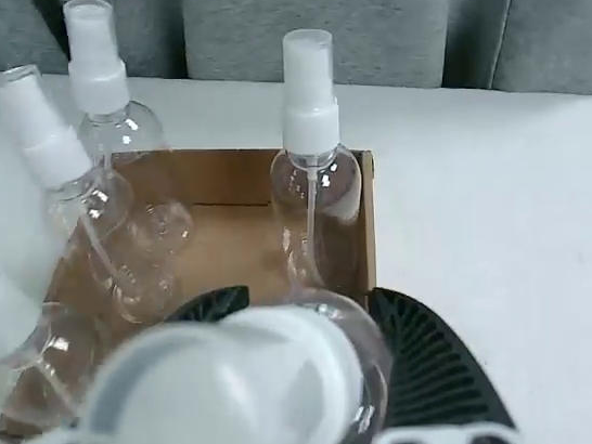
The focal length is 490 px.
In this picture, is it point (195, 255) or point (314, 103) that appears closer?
point (314, 103)

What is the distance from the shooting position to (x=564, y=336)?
267 millimetres

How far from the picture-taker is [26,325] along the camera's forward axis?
0.15 metres

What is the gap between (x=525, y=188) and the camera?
1.075ft

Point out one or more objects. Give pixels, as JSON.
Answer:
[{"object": "clear bottle", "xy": [351, 345]}]

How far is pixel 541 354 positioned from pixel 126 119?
0.24 meters

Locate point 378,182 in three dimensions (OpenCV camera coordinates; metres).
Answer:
(0.057, -0.027, 0.333)

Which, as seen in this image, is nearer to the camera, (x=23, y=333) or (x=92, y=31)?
(x=23, y=333)

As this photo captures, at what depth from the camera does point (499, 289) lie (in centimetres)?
28.5

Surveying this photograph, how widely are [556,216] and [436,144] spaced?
0.09 m

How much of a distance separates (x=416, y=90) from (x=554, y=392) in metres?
0.23

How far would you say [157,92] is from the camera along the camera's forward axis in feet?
1.28

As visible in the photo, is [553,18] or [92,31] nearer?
[92,31]

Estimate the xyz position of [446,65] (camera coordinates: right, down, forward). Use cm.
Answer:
(11.4, -11.8, 36.8)

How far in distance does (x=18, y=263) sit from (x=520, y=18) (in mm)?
347

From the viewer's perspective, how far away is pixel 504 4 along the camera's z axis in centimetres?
30.6

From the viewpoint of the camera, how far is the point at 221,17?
1.096 ft

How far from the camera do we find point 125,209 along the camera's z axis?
0.21 metres
